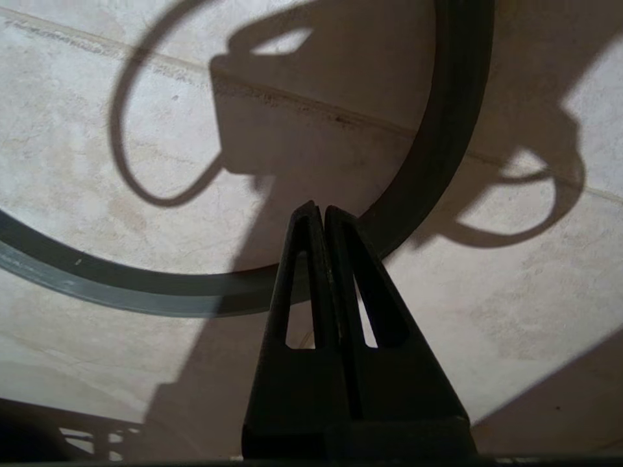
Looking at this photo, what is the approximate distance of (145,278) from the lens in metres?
0.237

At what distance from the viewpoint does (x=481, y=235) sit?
0.217m

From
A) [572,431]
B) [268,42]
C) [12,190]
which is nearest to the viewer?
[268,42]

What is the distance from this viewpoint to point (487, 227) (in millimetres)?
213

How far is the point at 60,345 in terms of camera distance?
0.301 m

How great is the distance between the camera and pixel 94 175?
0.630ft

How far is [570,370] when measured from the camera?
0.311 metres

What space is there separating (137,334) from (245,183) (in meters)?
0.160

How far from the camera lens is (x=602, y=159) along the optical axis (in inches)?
7.24

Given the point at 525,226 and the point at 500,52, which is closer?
the point at 500,52

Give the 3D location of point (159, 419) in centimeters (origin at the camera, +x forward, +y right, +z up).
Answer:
(39.3, -14.6, -17.9)

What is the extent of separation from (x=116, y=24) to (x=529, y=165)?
175mm

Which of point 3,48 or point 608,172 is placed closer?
point 3,48

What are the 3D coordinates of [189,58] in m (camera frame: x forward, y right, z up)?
(0.154, -0.046, 0.065)

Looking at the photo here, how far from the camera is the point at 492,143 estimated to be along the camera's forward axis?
0.179 meters

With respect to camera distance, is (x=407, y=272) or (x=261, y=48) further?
(x=407, y=272)

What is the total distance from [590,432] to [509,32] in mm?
389

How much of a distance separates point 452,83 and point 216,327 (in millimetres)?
207

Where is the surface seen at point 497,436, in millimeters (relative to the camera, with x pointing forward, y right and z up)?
(397, 172, -189)

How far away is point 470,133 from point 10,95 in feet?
0.609

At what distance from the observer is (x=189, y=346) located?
297 millimetres

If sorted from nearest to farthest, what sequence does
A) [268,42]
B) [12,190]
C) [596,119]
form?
[268,42] < [596,119] < [12,190]

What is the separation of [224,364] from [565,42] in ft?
0.918
